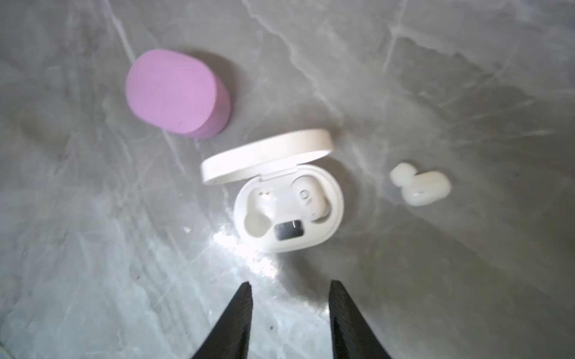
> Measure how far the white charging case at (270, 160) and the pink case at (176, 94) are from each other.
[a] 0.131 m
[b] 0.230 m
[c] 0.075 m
[c] 0.075 m
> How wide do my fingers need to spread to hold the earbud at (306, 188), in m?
0.014 m
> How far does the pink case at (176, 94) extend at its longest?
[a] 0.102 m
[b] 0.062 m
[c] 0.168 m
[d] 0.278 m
[b] 0.062 m
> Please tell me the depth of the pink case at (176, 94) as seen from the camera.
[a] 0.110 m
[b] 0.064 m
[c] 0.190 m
[a] 0.110 m
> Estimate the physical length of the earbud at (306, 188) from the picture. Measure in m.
0.022 m
